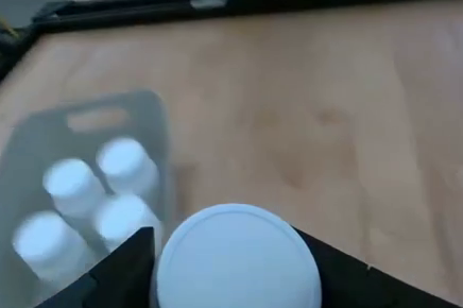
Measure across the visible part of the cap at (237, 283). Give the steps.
Actual span ≈ 3.4 cm
Endpoints: (156, 282), (320, 285)
Apparent span = sqrt((320 - 156)^2 + (285 - 282)^2) = 164 px
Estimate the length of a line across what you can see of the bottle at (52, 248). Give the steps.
Actual span ≈ 3.5 cm
Endpoints: (31, 267), (73, 230)
Apparent span = sqrt((73 - 31)^2 + (267 - 230)^2) = 56 px
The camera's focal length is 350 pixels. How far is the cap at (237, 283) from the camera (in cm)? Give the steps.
Distance = focal length * actual span / apparent span = 350 * 3.4 / 164 = 7.3 cm
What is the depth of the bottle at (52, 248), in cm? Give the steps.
Distance = focal length * actual span / apparent span = 350 * 3.5 / 56 = 21.9 cm
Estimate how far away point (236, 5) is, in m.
0.481
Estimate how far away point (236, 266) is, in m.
0.073
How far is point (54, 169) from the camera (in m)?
0.259
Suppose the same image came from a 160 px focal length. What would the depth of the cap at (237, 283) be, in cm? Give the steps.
Distance = focal length * actual span / apparent span = 160 * 3.4 / 164 = 3.3 cm
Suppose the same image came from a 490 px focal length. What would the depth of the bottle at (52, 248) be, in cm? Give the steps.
Distance = focal length * actual span / apparent span = 490 * 3.5 / 56 = 30.6 cm
